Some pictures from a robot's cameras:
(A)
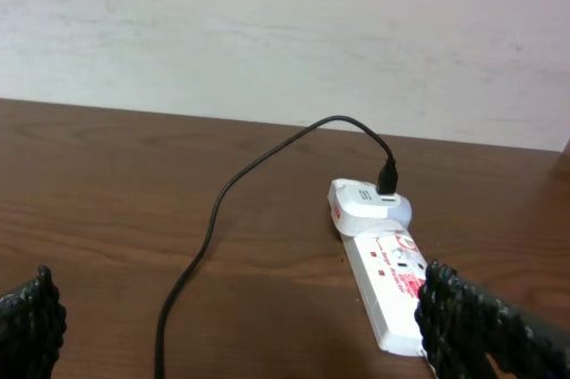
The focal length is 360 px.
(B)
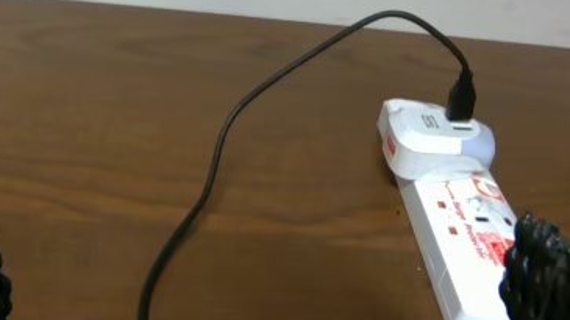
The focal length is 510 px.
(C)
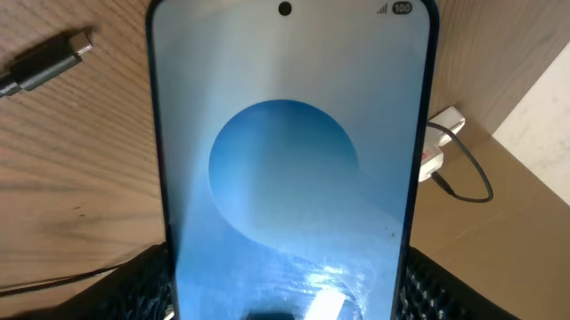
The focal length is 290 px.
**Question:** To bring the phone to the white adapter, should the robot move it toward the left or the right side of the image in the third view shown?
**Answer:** Right

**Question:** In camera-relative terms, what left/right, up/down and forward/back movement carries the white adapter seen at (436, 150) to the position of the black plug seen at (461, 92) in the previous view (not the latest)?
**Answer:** Right: 20 millimeters, up: 38 millimeters, forward: 7 millimeters

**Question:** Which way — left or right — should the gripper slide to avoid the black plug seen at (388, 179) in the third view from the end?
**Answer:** Left

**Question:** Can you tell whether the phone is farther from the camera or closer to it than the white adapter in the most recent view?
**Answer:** Closer

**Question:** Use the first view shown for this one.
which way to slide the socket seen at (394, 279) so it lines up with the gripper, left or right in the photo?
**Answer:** Left

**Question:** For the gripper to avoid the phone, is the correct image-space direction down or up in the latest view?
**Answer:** Down

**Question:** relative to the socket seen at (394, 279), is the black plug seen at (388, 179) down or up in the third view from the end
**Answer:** Up

